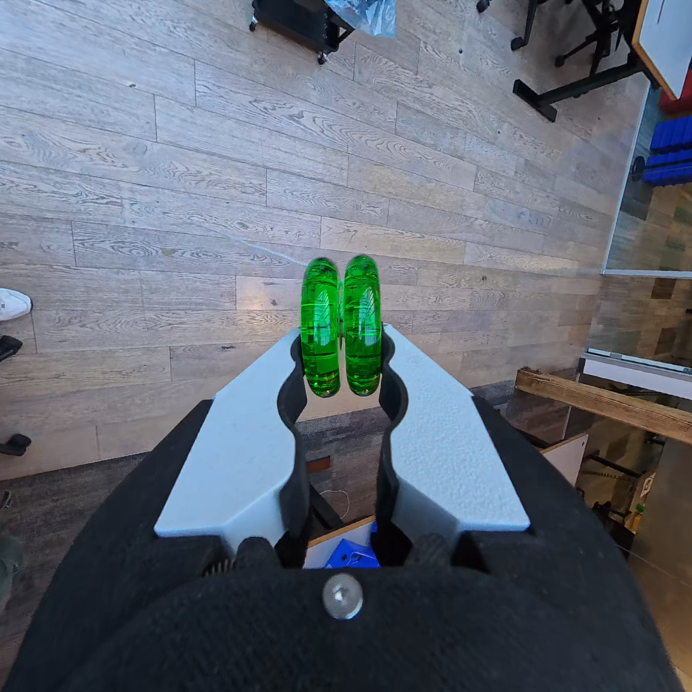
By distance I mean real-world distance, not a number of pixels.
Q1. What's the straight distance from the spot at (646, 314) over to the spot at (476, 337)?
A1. Approximately 155.0in.

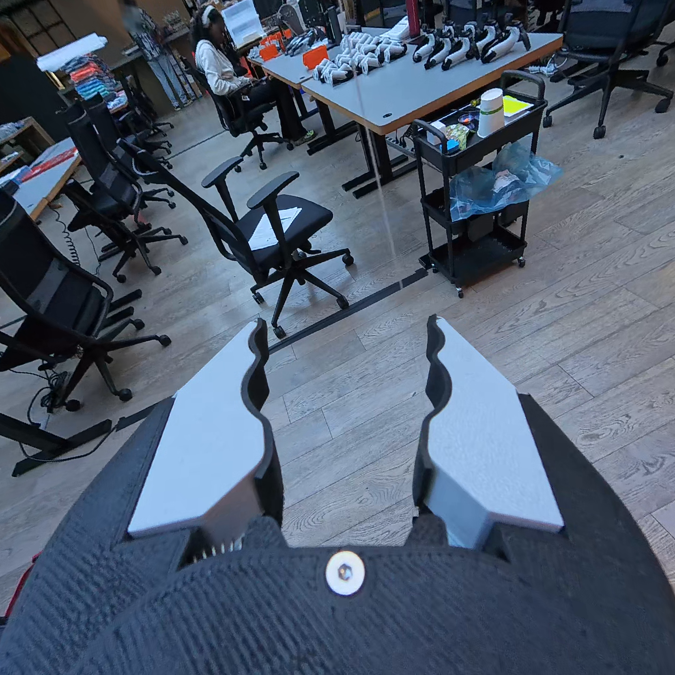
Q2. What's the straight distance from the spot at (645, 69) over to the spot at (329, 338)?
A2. Approximately 119.5in.

